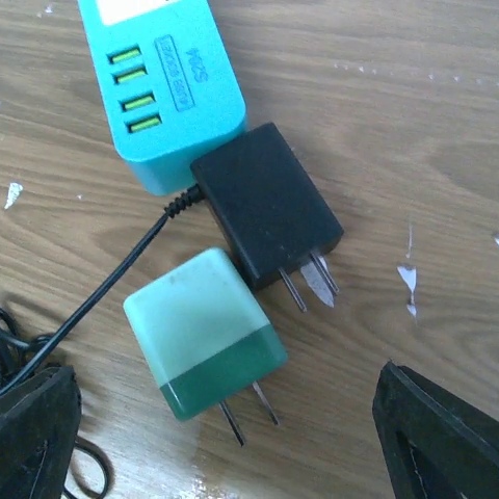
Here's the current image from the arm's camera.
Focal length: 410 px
**Question:** If this photo were turned upside down, would the black plug show up to the right or left of the teal power strip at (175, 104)?
**Answer:** Left.

**Question:** If this photo were flipped left to right, would the teal power strip appear to the left or right of the black plug?
**Answer:** Right.

